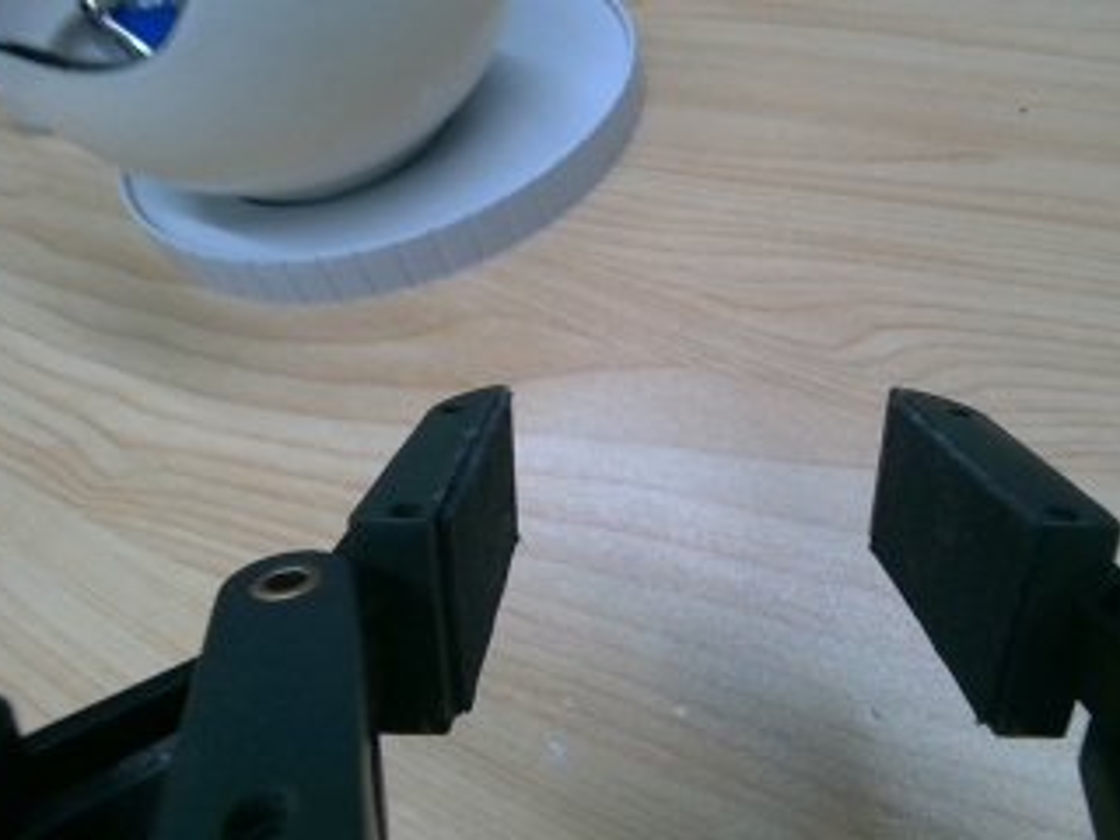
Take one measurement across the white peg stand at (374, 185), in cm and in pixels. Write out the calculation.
Real span ≈ 14.1 cm
Opposite edges: (187, 270), (634, 69)
Span in pixels = √((634 − 187)² + (270 − 69)²) = 490 px
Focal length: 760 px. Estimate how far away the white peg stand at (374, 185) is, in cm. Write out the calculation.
Depth = focal length × real span / span in pixels = 760 × 14.1 / 490 = 21.9 cm
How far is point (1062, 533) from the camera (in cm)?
7.0
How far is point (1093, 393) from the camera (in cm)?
16.0
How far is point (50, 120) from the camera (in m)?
0.174
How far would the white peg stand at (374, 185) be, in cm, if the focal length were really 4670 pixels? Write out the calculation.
Depth = focal length × real span / span in pixels = 4670 × 14.1 / 490 = 134.4 cm
